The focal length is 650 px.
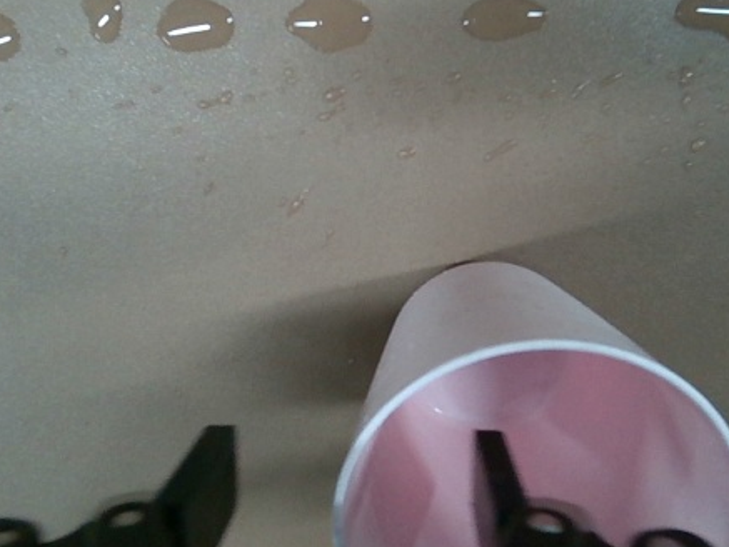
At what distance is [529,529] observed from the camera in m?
0.115

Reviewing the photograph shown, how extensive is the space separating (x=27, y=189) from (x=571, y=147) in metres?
0.160

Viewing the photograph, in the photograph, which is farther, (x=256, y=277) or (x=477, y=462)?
(x=256, y=277)

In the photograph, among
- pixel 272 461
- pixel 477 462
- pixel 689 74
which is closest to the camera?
pixel 477 462

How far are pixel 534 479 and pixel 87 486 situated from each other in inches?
5.78

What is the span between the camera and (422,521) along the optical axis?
16.2 cm

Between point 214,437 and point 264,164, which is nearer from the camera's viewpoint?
point 214,437

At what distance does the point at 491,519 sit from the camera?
13.0cm

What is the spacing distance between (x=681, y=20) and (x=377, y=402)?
0.134m

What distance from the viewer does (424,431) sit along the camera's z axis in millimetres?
197

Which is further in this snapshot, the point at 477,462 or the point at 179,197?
the point at 179,197

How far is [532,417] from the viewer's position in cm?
20.3

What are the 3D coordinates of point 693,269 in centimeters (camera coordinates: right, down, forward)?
(9.9, -0.1, 19.0)

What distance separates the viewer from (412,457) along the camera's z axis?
0.183 meters

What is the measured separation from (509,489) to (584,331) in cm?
3.6

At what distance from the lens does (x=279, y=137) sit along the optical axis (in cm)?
18.5

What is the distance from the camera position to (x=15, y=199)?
0.639ft

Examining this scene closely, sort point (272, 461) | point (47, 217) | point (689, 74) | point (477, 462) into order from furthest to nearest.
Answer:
1. point (272, 461)
2. point (47, 217)
3. point (689, 74)
4. point (477, 462)

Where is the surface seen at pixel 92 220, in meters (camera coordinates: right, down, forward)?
(-0.081, -0.016, 0.195)

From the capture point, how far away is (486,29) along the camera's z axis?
0.173 metres

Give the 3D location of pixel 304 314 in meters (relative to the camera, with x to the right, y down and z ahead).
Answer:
(-0.018, 0.012, 0.201)

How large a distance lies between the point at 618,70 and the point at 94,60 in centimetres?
14.7
